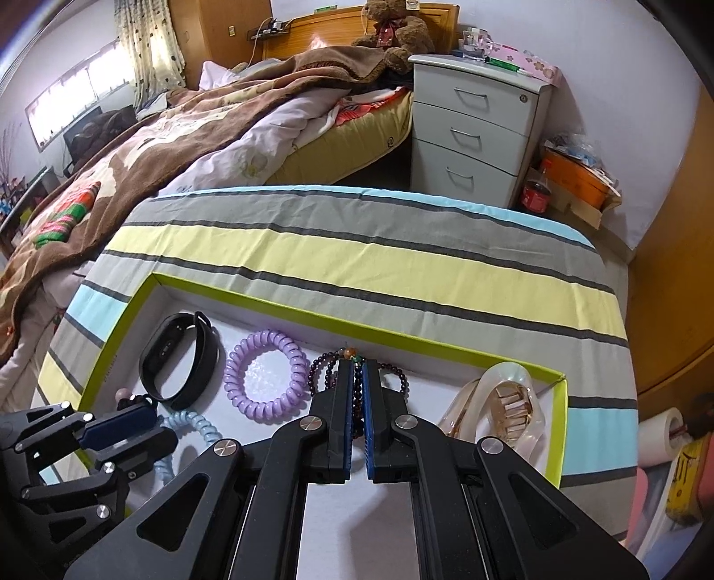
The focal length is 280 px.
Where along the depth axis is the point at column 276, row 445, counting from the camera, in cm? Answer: ~7 cm
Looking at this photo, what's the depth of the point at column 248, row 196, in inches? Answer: ~10 in
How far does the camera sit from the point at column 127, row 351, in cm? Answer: ~15 cm
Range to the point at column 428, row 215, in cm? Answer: ~22 cm
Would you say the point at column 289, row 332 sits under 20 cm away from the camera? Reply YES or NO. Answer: YES
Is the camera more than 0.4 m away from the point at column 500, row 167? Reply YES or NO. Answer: YES
